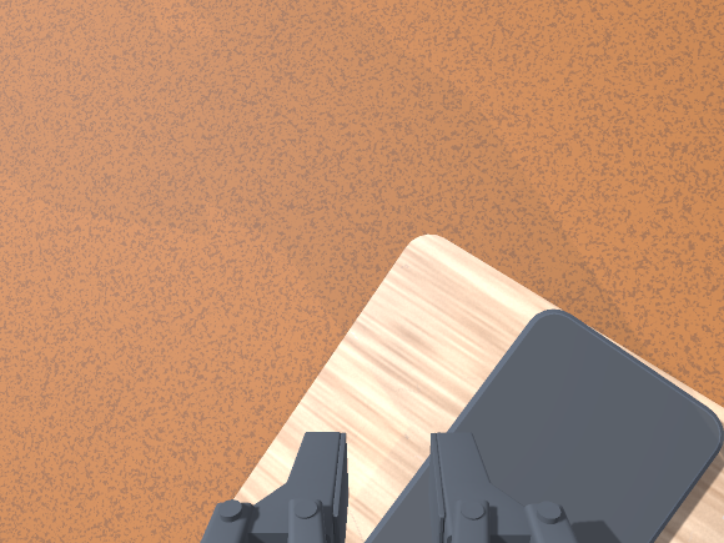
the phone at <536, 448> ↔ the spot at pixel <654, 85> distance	13.8 cm
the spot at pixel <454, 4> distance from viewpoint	24.2 cm
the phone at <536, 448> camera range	18.8 cm
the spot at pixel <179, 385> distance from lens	22.9 cm
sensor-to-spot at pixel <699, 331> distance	19.5 cm
